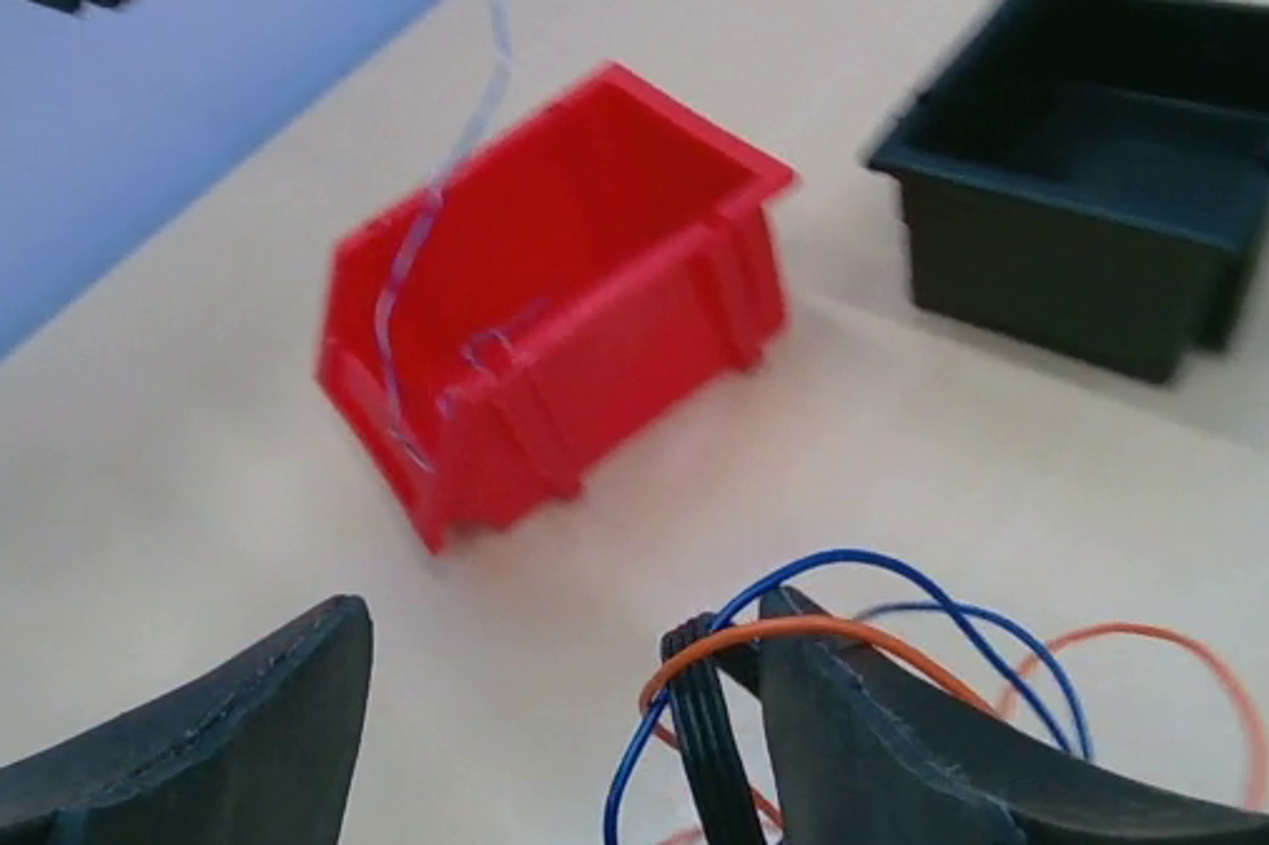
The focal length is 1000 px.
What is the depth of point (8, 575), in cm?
45.9
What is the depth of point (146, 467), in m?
0.475
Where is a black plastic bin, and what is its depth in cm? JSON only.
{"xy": [1097, 164], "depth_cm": 40.4}
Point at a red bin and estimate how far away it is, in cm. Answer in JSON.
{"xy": [645, 214], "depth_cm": 45.6}
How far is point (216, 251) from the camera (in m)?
0.565
